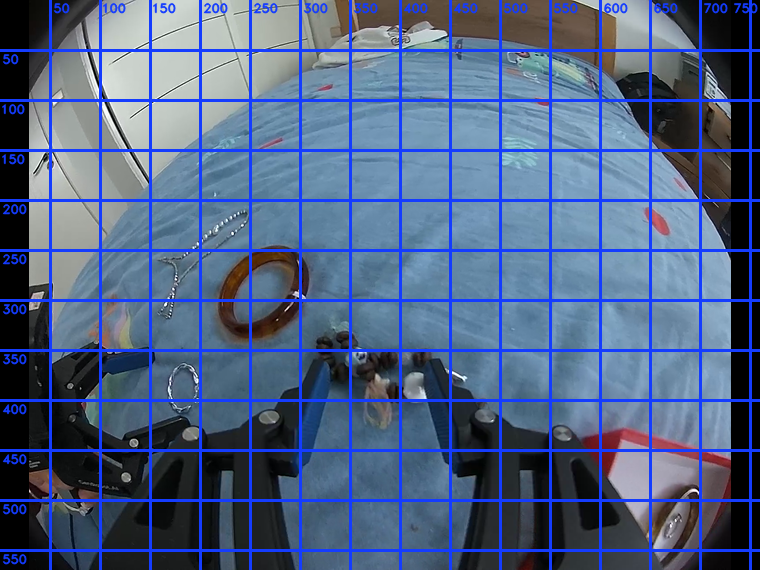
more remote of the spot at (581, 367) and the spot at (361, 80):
the spot at (361, 80)
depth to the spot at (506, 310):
15.0 cm
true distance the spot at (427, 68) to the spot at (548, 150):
58.6 cm
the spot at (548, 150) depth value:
25.9 cm
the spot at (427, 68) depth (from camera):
57.7 cm
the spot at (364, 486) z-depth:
10.8 cm
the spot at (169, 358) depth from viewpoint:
17.1 cm
